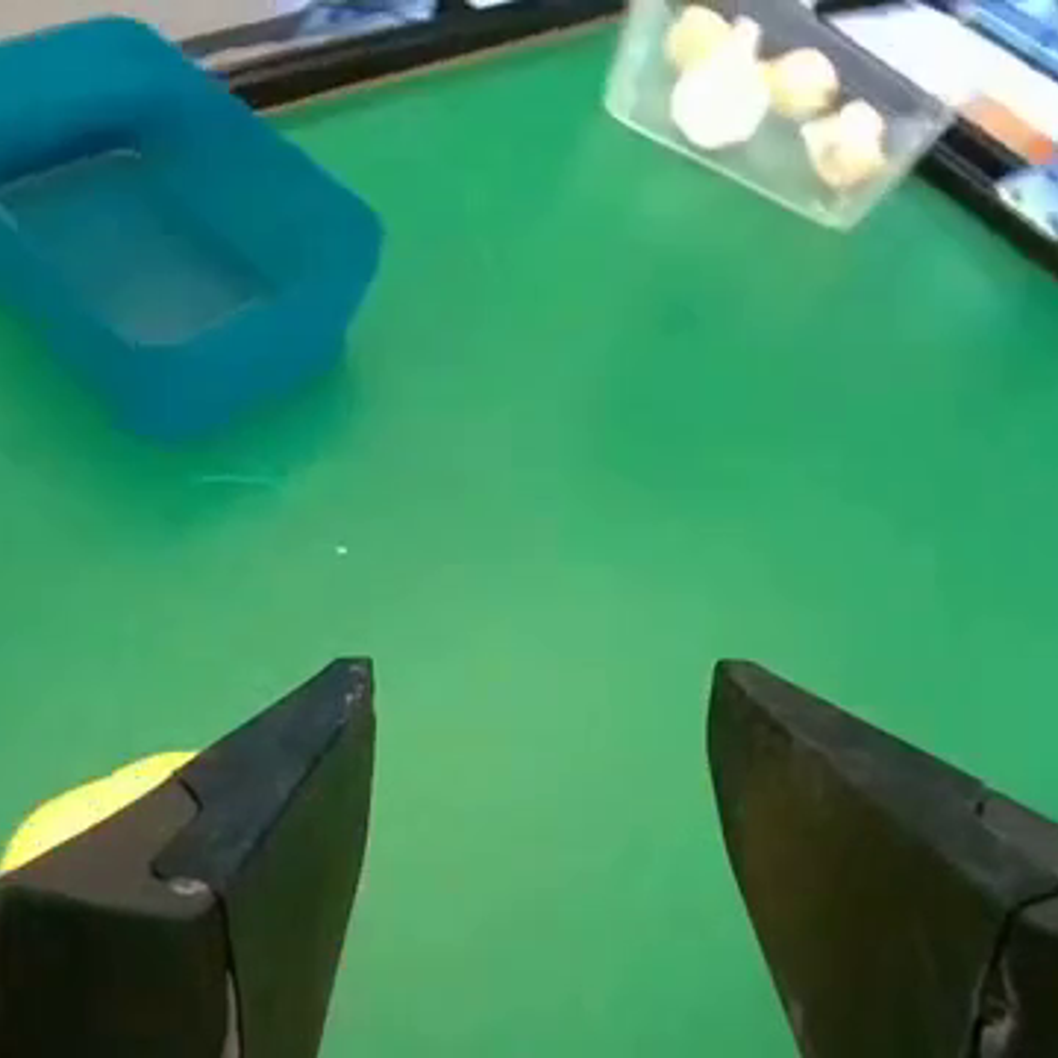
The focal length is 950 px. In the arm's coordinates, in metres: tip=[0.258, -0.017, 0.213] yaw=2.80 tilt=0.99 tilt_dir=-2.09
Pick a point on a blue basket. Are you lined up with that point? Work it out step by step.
Blue basket: pixel (130, 216)
Where the gripper would land if lowered vertically: (268, 1014)
Offset right in the picture ≈ -0.099 m
Offset up in the picture ≈ 0.342 m
Picture right, in the arm's axes = (cos(yaw), sin(yaw)) = (cos(2.80), sin(2.80)) = (-0.942, 0.335)
Picture up, in the arm's axes = (-sin(yaw), cos(yaw)) = (-0.335, -0.942)
Move = offset right · picture right + offset up · picture up = -0.099 · (-0.942, 0.335) + 0.342 · (-0.335, -0.942) = (-0.021, -0.355) m
New position = tip + move = (0.258, -0.017) + (-0.021, -0.355) = (0.237, -0.372) m
Length of the move = √((-0.021)² + (-0.355)²) = 0.356 m
Lined up (within 0.02 m)? 0.356 ≥ 0.02, so no
